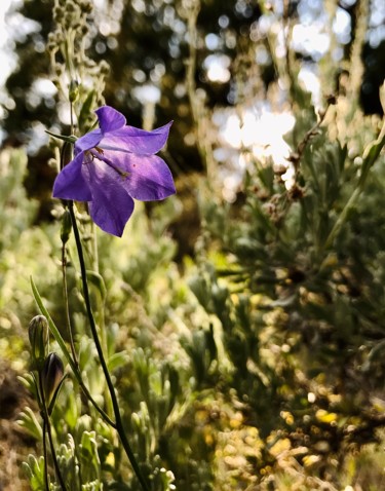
distance camera to the flower bud at column 51, row 377 (centimeters)	25
distance camera to the purple flower bell (centimeters)	27
distance camera to the thin green stem at column 67, row 304 (centimeters)	25
distance camera to the purple petal at column 142, row 175 (centimeters)	27
estimated width of the purple flower bell (centimeters)	3
the purple petal at column 142, row 175 overall length (centimeters)	2
